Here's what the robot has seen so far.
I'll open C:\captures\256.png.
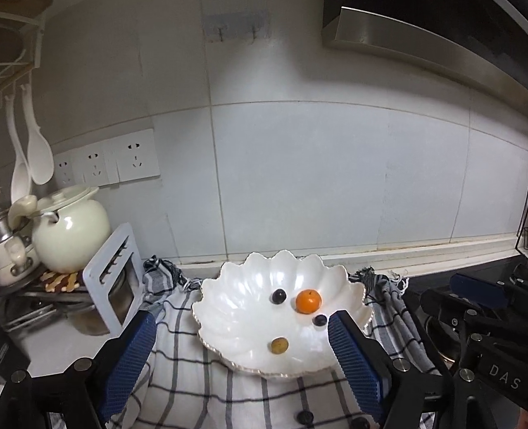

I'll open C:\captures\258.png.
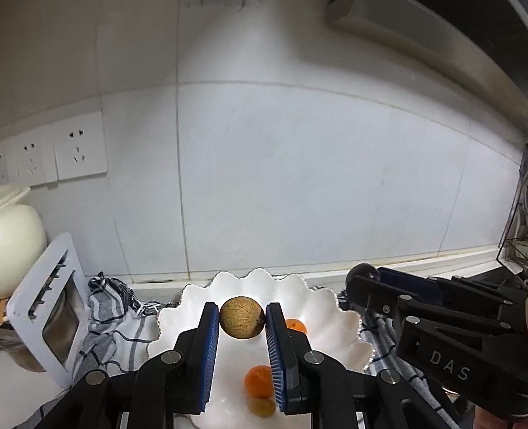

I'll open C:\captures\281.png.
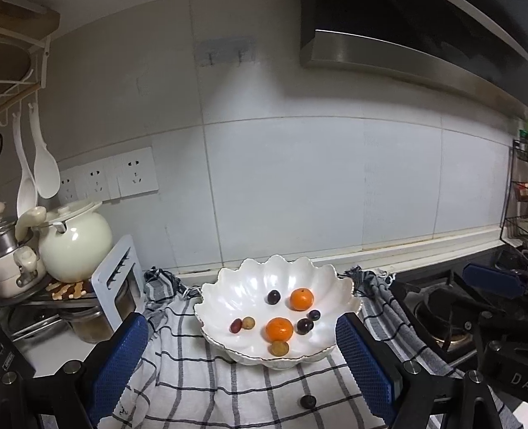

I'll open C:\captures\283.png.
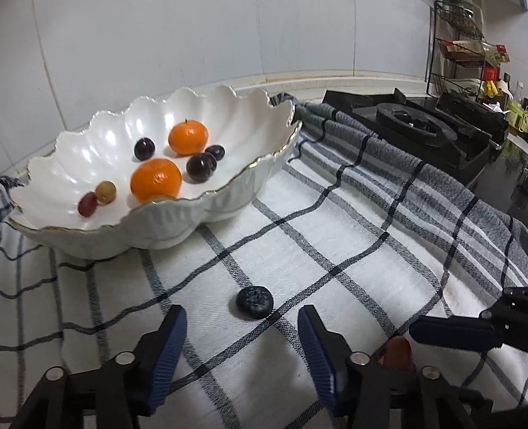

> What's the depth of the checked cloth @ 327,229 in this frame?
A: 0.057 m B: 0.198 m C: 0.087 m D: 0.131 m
B
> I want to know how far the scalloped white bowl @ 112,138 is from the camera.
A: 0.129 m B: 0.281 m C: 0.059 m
B
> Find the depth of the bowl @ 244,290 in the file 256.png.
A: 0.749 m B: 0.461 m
B
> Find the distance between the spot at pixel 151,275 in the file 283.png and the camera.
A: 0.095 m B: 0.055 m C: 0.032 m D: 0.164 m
D
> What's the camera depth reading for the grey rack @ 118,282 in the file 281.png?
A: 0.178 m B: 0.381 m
B
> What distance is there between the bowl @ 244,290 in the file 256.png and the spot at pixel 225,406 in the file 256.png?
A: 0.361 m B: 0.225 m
B
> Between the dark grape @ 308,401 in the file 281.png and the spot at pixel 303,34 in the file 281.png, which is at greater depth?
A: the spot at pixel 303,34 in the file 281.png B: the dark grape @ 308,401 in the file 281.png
A
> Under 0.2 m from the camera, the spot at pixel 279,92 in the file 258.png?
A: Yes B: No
B
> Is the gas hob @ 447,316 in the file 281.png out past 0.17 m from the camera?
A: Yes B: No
A
